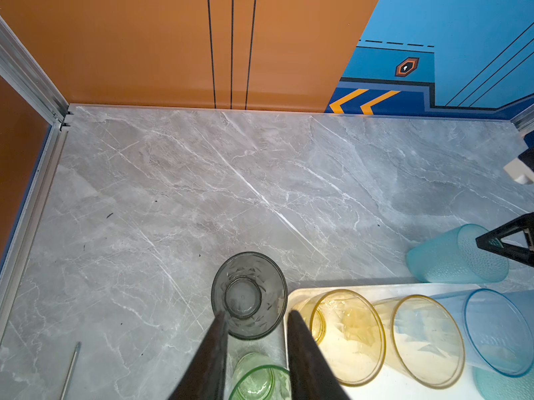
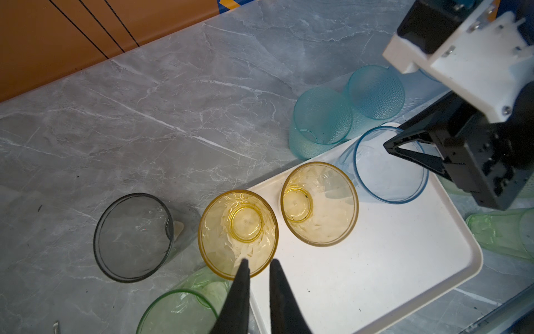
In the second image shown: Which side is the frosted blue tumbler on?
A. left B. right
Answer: B
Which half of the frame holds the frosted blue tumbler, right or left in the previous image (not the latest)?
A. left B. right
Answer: B
